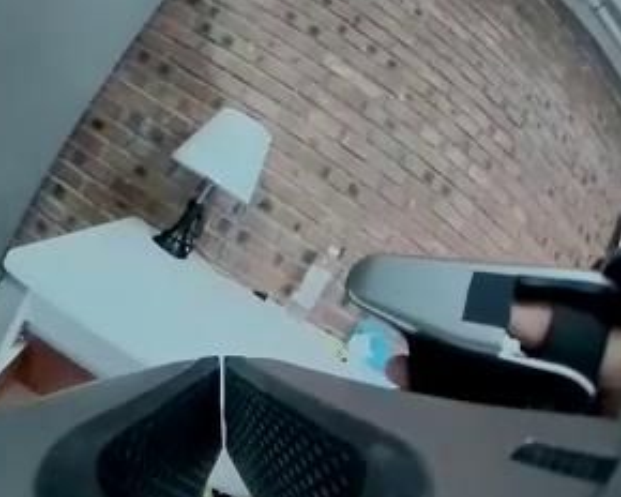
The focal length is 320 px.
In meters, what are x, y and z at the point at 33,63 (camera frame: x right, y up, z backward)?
(-0.481, 0.325, -0.380)

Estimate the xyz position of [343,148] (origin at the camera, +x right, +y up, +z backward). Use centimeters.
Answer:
(10.6, 29.3, -96.1)

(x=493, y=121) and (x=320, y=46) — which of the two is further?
(x=493, y=121)

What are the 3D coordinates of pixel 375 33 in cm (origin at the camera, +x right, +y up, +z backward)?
(24.4, 67.8, -93.7)

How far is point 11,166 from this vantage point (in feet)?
1.639

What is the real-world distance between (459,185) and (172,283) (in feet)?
3.172

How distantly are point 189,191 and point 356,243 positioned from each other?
52.0 centimetres

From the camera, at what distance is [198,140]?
2.175 feet

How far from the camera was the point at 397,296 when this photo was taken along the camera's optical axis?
150mm

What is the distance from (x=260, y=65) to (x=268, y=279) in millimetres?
634

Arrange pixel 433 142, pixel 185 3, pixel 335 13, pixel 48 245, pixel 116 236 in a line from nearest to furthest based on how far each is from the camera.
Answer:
1. pixel 48 245
2. pixel 116 236
3. pixel 185 3
4. pixel 335 13
5. pixel 433 142

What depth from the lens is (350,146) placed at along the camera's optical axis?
96.5cm

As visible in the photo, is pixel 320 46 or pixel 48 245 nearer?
pixel 48 245

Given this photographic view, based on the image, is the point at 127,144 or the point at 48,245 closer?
the point at 48,245

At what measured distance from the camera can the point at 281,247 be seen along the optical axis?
0.952 meters

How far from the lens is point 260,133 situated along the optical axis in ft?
2.316

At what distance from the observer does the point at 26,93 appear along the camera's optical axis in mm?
412

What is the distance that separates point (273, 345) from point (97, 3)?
76.9cm

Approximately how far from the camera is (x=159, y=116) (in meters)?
0.792

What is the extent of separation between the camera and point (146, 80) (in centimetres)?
76.2

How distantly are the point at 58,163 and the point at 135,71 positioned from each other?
36.0 centimetres

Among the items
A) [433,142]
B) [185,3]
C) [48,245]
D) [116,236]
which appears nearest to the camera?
[48,245]

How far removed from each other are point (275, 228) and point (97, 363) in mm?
649
